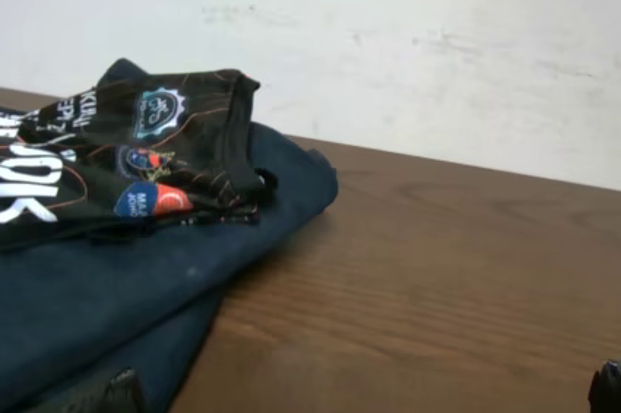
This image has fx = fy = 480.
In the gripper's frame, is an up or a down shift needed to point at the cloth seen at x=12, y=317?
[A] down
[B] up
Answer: A
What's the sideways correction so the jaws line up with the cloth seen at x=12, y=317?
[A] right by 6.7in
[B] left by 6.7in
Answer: B
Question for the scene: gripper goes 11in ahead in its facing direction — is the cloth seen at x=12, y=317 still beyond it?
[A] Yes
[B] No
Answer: B
